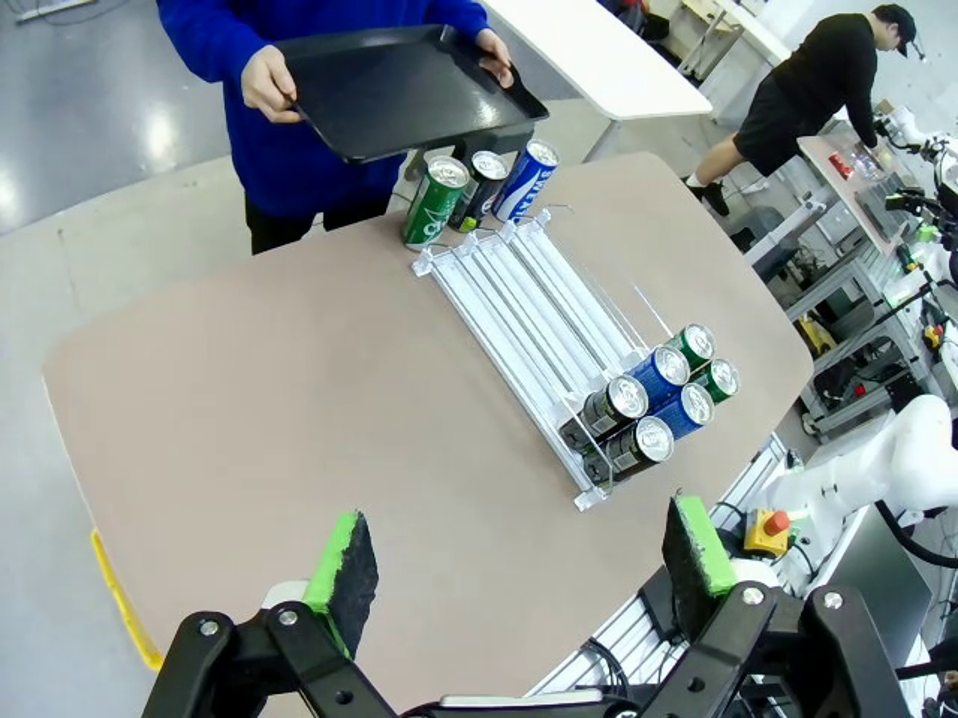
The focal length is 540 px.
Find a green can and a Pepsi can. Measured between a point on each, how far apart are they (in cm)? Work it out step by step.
Green can: at (696, 343), depth ≈ 63.0 cm
Pepsi can: at (663, 373), depth ≈ 58.7 cm
Offset in the image plane ≈ 6.9 cm
Depth offset = 63.0 - 58.7 = 4.3 cm
Distance = √(offset in the image plane² + depth offset²) = √(6.9² + 4.3²) = 8.1 cm
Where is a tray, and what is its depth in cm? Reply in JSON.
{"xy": [383, 93], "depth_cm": 65.2}
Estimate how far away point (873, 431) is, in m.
1.892
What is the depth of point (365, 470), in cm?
55.7
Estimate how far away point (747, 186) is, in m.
2.877
